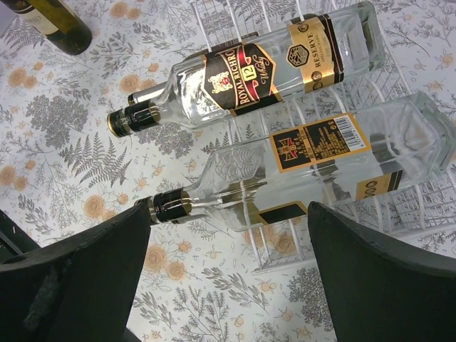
Q1. Moving the black label @ [239, 71] toward the labelled bottle @ [325, 50]: is that a move to the left or to the right in this view?
A1. Right.

Q2. Considering only width, is the black label @ [239, 71] too wide to pass between fingers opened to 20 centimeters? Answer yes or no.
A2. No.

Q3. which direction does the black label @ [239, 71] need to be dragged to reach the wine bottle @ [388, 146], right or left?
A3. Right.

Q4. Does the labelled bottle @ [325, 50] have a width above 3 centimeters? Answer yes or no.
A4. Yes.

Q5. With respect to the picture, does the labelled bottle @ [325, 50] head down or up to reach the wine bottle @ [388, 146]?
A5. Down.

Q6. The wine bottle @ [388, 146] remains still. In the picture, must the black label @ [239, 71] travel down or up to get to it?
A6. Down.

